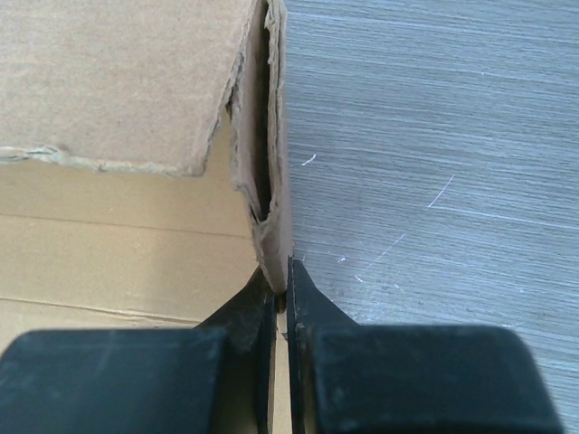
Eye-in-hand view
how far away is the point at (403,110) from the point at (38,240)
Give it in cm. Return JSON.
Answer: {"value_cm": 27.6}
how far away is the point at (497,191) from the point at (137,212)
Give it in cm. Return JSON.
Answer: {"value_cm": 25.0}
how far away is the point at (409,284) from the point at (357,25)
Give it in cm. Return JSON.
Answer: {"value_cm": 18.6}
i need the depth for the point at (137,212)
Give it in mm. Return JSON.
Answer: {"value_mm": 252}
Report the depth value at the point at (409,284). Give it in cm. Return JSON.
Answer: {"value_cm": 23.9}
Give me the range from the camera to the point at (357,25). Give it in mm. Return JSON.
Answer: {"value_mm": 253}
